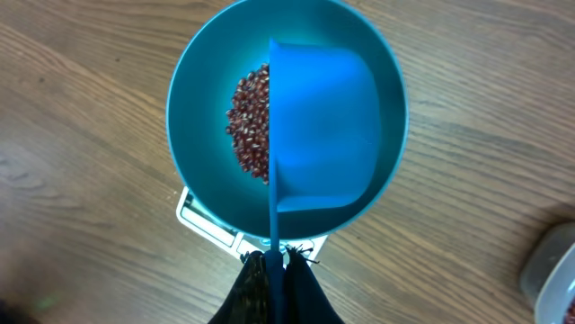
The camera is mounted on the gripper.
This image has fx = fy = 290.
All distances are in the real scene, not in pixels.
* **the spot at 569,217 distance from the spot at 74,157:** 523 millimetres
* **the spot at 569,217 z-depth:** 248 millimetres
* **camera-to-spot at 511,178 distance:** 255 millimetres
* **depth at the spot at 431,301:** 279 millimetres
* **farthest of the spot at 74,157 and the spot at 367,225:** The spot at 74,157
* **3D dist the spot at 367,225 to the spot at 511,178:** 132 millimetres
